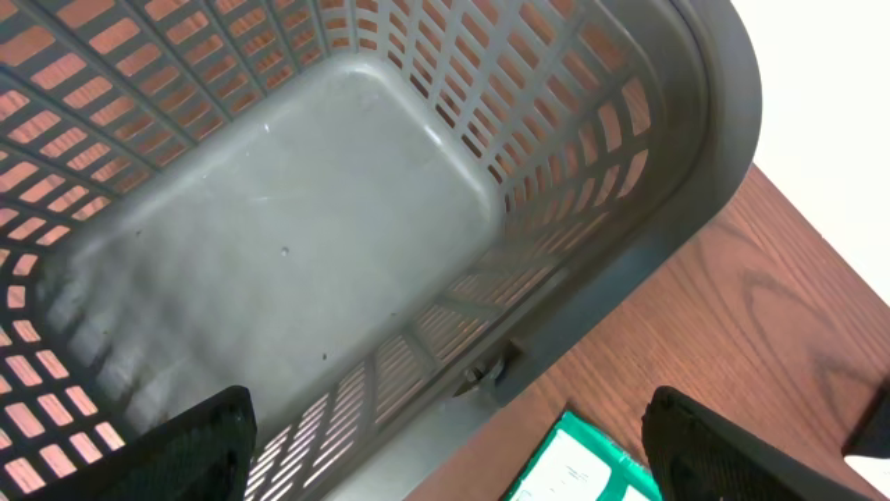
the grey basket located at x=449, y=141 along-axis offset from the fingertips:
359 mm
